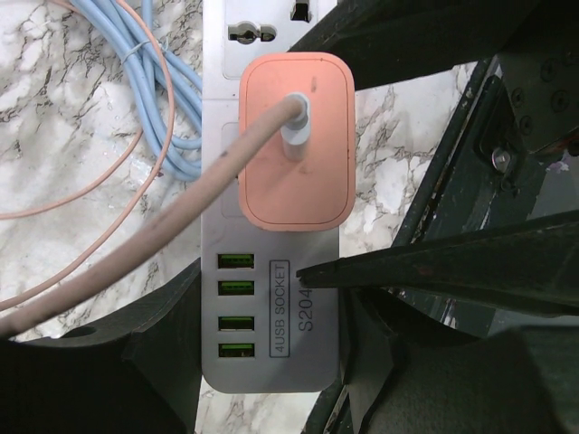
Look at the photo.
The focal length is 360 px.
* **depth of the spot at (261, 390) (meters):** 0.123
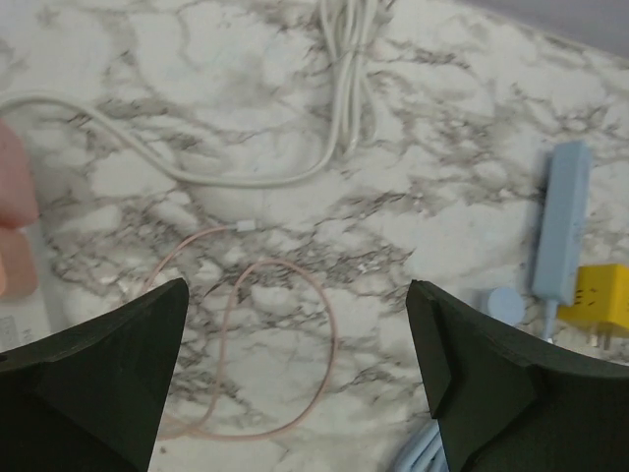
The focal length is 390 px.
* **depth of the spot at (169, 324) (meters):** 0.131
